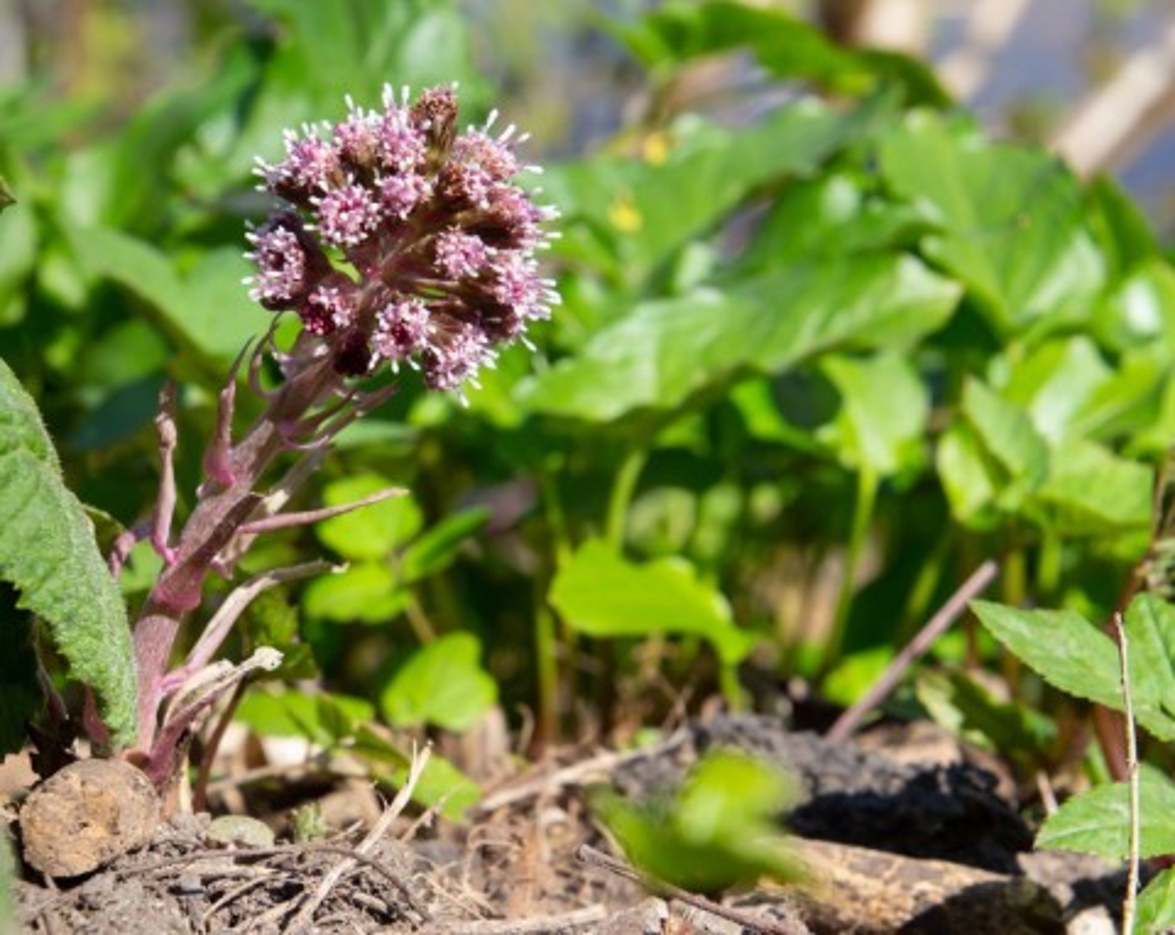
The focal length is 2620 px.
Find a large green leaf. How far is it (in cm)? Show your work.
Pixel: (745, 336)
Edge pixels: (525, 395), (951, 282)
Span in pixels = sqrt((951 - 525)^2 + (395 - 282)^2) = 441 px
True span ≈ 10.7 cm
Depth = focal length * true span / span in pixels = 2620 * 10.7 / 441 = 63.6 cm
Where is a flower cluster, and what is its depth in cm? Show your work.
Pixel: (402, 241)
Edge pixels: (260, 162), (544, 316)
Span in pixels = sqrt((544 - 260)^2 + (316 - 162)^2) = 323 px
True span ≈ 5.6 cm
Depth = focal length * true span / span in pixels = 2620 * 5.6 / 323 = 45.4 cm
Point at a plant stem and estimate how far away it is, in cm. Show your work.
Pixel: (216, 534)
Edge pixels: (138, 745), (324, 358)
Span in pixels = sqrt((324 - 138)^2 + (745 - 358)^2) = 429 px
True span ≈ 7.8 cm
Depth = focal length * true span / span in pixels = 2620 * 7.8 / 429 = 47.6 cm
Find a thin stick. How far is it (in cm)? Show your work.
Pixel: (914, 652)
Edge pixels: (831, 740), (995, 564)
Span in pixels = sqrt((995 - 831)^2 + (740 - 564)^2) = 241 px
True span ≈ 5.6 cm
Depth = focal length * true span / span in pixels = 2620 * 5.6 / 241 = 60.9 cm
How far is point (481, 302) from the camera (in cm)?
46.3
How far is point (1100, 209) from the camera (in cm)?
76.5
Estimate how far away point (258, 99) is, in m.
0.778
